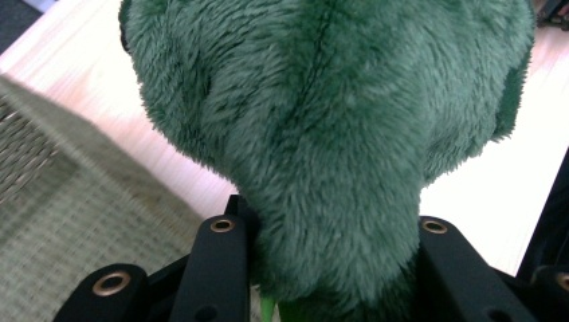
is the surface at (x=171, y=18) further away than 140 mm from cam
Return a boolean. False
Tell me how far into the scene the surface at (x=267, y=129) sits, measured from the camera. 67 mm.
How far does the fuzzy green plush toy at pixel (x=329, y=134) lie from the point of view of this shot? 65 mm.
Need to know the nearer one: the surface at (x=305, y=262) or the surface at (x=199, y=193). The surface at (x=305, y=262).
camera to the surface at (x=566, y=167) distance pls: 334 mm.
